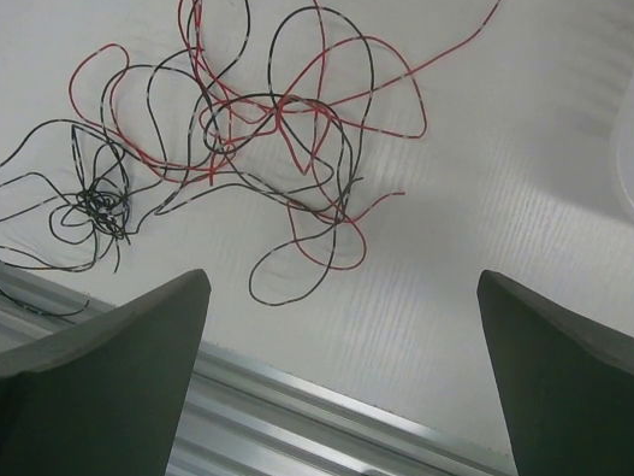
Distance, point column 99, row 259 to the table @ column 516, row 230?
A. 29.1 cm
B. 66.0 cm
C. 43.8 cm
A

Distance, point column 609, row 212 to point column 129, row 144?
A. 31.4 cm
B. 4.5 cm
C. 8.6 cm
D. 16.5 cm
A

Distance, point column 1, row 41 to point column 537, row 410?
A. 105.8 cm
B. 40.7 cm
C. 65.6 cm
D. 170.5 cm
B

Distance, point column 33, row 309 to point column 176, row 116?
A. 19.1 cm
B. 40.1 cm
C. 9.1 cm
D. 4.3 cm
A

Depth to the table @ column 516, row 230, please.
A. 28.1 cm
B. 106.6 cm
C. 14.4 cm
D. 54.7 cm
A

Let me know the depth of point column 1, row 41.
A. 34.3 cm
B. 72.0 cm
A

